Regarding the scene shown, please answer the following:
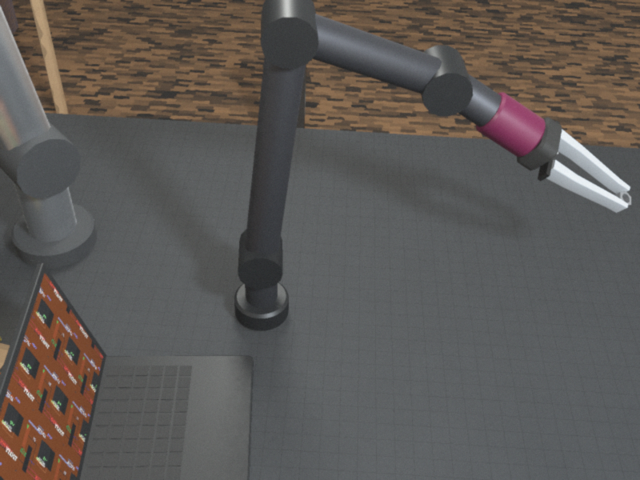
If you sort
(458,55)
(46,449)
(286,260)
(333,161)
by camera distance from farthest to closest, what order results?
1. (333,161)
2. (286,260)
3. (458,55)
4. (46,449)

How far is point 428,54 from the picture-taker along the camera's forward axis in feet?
2.882

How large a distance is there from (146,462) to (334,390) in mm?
258

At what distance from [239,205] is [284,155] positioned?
402 mm

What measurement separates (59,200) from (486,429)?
2.232 ft

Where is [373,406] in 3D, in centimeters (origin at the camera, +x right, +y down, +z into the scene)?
(7.0, 21.8, 99.3)

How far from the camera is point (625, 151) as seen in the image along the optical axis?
4.699 ft

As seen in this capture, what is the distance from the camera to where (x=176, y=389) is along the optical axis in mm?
986

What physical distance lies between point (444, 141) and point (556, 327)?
1.538 ft

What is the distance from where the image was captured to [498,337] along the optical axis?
1087 millimetres

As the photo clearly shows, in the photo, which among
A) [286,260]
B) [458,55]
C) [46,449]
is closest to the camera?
[46,449]

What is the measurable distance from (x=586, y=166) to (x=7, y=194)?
0.920 m

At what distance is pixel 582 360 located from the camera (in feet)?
3.486

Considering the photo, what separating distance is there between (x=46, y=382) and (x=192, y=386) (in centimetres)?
20.0

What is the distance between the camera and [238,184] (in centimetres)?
131.6

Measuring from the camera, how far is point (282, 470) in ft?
3.018

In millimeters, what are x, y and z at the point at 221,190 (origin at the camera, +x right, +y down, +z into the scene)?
(-170, -86, 1303)

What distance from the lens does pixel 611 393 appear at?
1.023 m

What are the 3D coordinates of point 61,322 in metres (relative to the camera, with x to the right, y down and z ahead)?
(-0.313, 0.100, 0.914)

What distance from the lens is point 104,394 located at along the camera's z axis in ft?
3.199

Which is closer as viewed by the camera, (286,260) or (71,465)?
(71,465)

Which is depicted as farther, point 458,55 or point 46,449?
point 458,55

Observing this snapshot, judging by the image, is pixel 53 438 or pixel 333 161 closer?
pixel 53 438
